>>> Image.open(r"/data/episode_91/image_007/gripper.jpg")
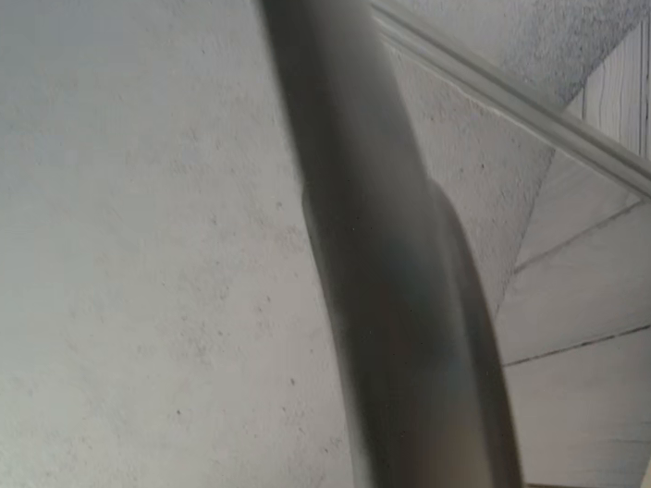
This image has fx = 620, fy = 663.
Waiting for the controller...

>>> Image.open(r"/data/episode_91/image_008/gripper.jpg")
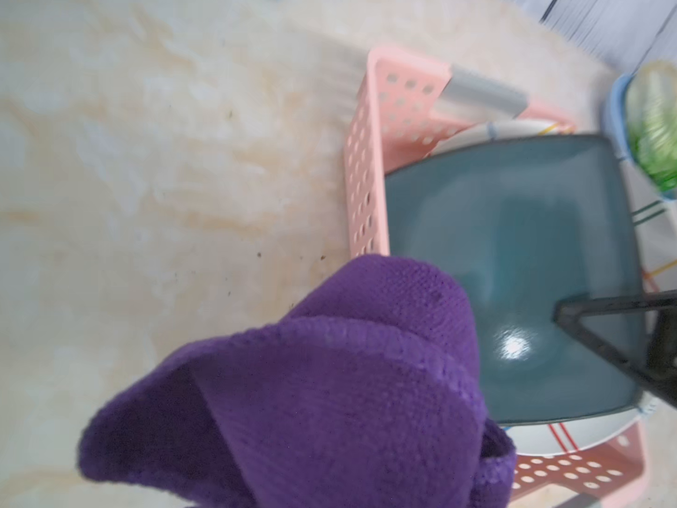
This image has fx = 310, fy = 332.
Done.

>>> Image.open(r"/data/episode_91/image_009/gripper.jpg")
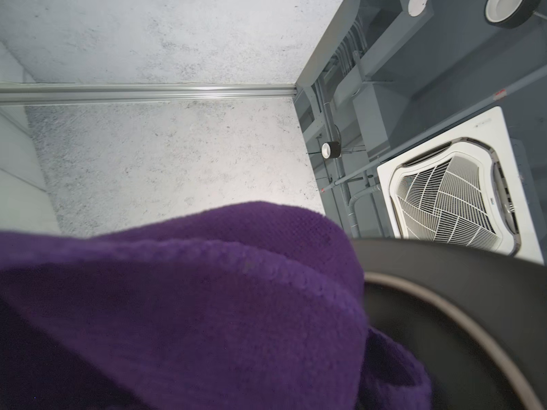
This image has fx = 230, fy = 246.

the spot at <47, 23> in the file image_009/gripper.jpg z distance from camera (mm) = 485
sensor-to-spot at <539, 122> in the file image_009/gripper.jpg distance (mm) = 1286
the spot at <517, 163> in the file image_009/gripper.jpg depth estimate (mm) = 1002
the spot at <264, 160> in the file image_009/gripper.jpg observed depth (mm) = 765
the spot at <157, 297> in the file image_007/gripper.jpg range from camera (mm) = 665
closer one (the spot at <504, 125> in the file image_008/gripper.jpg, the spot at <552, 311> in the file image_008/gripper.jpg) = spot at <552, 311> in the file image_008/gripper.jpg
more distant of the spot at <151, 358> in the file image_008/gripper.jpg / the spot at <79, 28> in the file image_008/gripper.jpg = spot at <79, 28> in the file image_008/gripper.jpg
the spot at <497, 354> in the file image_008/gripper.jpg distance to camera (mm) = 193
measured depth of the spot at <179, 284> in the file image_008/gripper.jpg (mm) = 209
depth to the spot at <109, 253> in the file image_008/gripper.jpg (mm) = 203
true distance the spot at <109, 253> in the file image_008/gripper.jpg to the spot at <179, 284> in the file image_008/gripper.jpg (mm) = 39
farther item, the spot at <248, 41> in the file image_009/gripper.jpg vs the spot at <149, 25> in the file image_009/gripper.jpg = spot at <248, 41> in the file image_009/gripper.jpg
